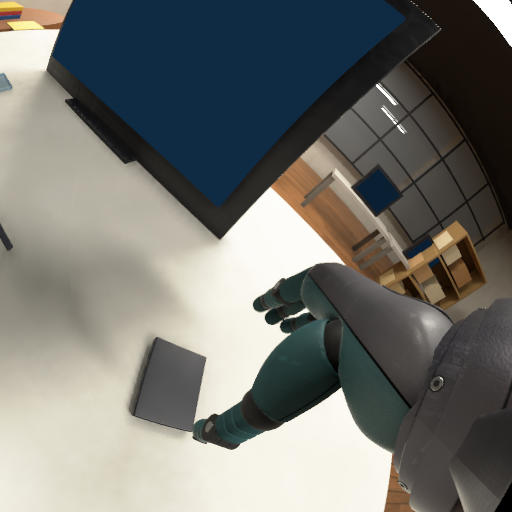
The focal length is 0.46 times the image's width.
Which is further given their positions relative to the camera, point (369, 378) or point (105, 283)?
point (105, 283)

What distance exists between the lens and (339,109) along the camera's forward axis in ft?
0.86

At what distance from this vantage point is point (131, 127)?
37.2 cm

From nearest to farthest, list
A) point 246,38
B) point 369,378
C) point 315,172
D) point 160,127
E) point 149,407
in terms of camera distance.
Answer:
point 369,378, point 149,407, point 246,38, point 160,127, point 315,172

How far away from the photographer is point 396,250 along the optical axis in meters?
2.73

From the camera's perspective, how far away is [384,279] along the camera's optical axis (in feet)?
10.14

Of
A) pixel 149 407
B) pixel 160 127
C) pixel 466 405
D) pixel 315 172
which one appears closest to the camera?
pixel 466 405

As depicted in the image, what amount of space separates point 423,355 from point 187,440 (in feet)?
0.92

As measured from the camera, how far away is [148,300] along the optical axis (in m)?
0.29

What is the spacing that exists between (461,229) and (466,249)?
0.58 meters

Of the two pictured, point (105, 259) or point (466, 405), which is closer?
point (466, 405)

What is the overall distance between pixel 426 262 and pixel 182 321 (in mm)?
3231

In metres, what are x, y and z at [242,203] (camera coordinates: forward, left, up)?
(0.387, 0.022, 0.087)

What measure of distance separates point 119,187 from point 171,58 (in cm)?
23.6

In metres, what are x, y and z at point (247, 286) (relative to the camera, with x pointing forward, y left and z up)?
(0.424, 0.015, -0.055)

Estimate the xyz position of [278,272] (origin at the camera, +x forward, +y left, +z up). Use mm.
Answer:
(507, -48, -35)

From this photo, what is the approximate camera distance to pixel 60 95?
13.56 inches

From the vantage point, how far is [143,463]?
6.46 inches

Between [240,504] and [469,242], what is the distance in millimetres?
3472

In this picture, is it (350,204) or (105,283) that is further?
(350,204)

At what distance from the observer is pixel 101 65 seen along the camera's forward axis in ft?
0.98

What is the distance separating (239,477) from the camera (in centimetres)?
21.0

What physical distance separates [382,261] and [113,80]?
485.4 cm
